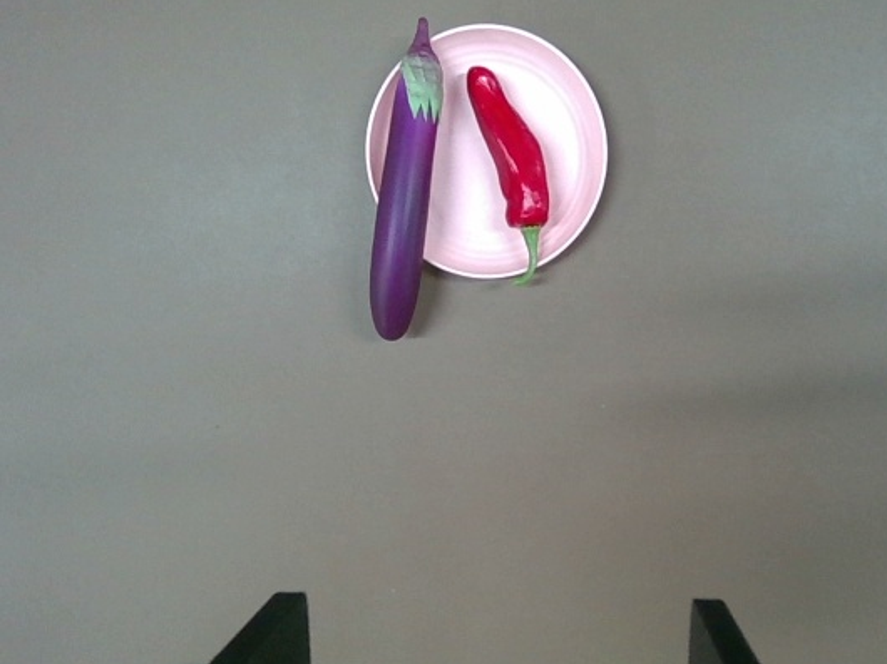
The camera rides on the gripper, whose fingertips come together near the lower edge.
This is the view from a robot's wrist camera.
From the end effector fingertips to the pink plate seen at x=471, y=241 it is 0.447 metres.
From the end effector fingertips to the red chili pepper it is 0.431 metres.
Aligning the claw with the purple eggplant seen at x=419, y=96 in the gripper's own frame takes 0.083 metres left and 0.258 metres up.
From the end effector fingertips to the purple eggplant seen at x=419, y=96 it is 0.444 metres.
